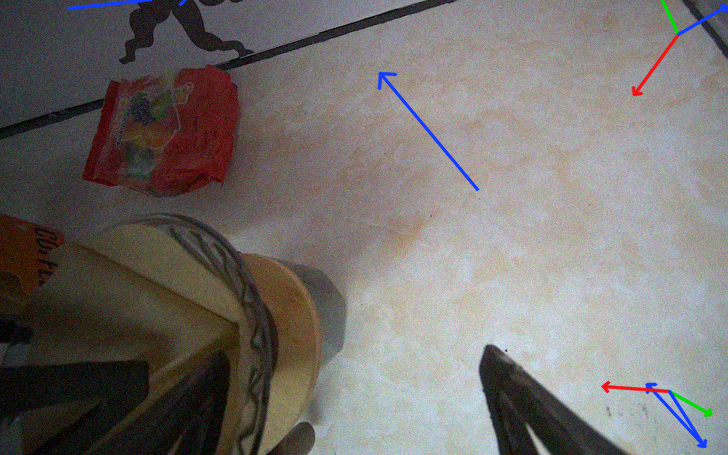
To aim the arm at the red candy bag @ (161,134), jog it 22 cm to the left and 3 cm up.
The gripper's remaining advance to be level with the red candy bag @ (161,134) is 24 cm.
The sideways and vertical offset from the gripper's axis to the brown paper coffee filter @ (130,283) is 9 cm to the left and 1 cm up.
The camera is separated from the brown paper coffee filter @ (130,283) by 11 cm.
